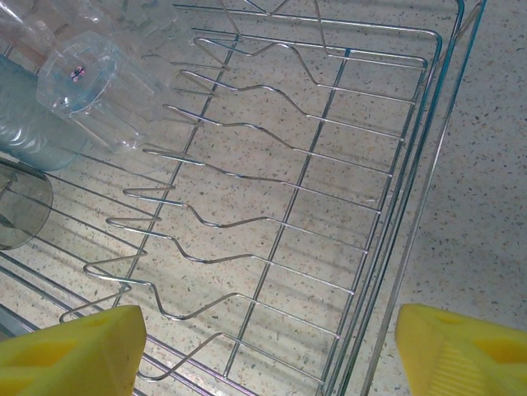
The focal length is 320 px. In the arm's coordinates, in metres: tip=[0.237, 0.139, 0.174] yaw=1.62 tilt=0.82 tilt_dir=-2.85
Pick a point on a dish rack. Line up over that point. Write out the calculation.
Dish rack: at (361, 87)
Spot straight below the gripper: (323, 315)
Gap right in the picture: about 0.047 m
Gap up in the picture: about 0.194 m
Picture right, in the arm's axes = (cos(yaw), sin(yaw)) = (cos(1.62), sin(1.62)) = (-0.049, 0.999)
Picture up, in the arm's axes = (-sin(yaw), cos(yaw)) = (-0.999, -0.049)
Move = gap right * picture right + gap up * picture up = 0.047 * (-0.049, 0.999) + 0.194 * (-0.999, -0.049) = (-0.196, 0.037) m
Goal = tip + move = (0.237, 0.139) + (-0.196, 0.037) = (0.041, 0.176) m
Distance to move = sqrt((-0.196)^2 + 0.037^2) = 0.199 m
Lined up before the move (within 0.02 m)? 0.199 >= 0.02, so no
